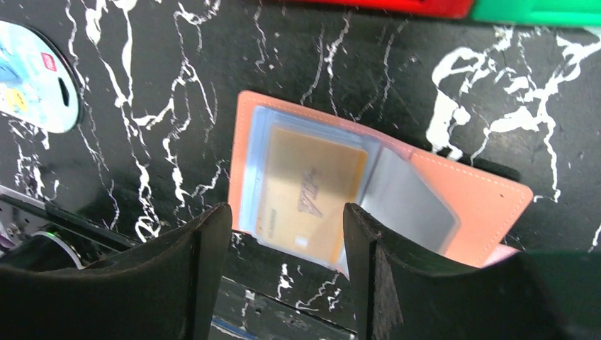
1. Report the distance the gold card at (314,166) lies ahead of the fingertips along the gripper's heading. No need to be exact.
The gold card at (314,166) is 0.03 meters ahead.
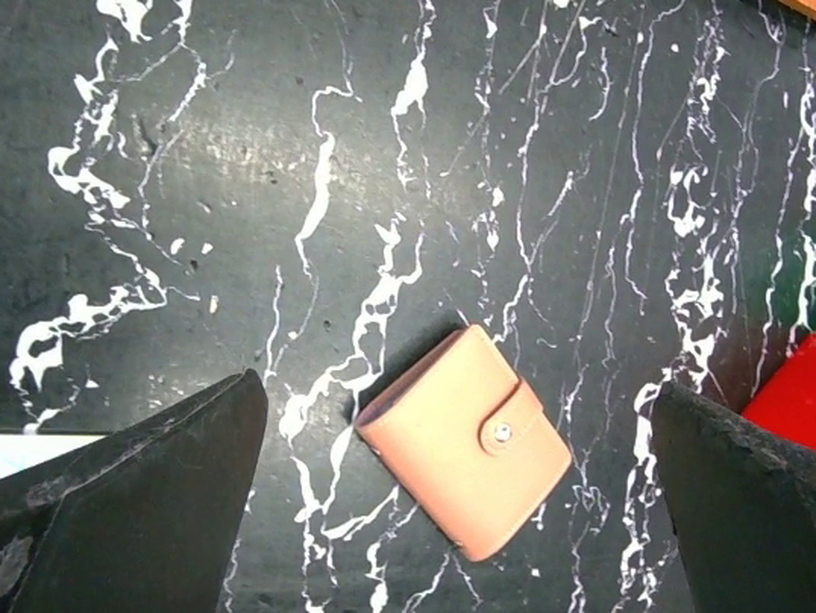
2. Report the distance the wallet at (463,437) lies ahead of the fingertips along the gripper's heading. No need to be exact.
The wallet at (463,437) is 0.07 meters ahead.
